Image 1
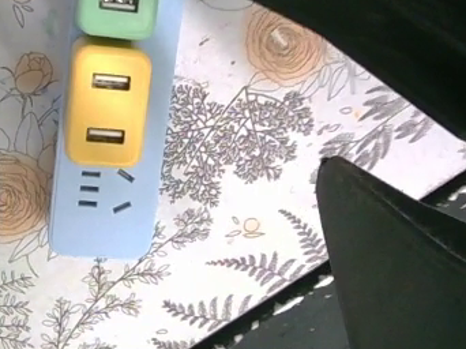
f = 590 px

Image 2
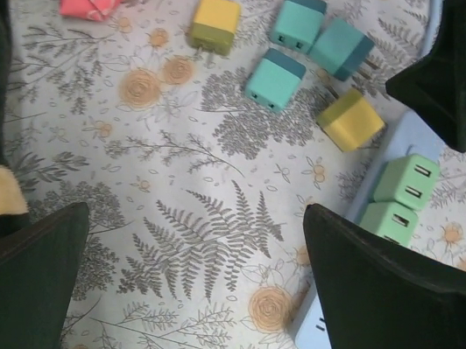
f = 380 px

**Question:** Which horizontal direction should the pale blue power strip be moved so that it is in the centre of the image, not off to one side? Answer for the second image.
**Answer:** left

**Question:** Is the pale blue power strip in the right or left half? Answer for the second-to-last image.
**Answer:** left

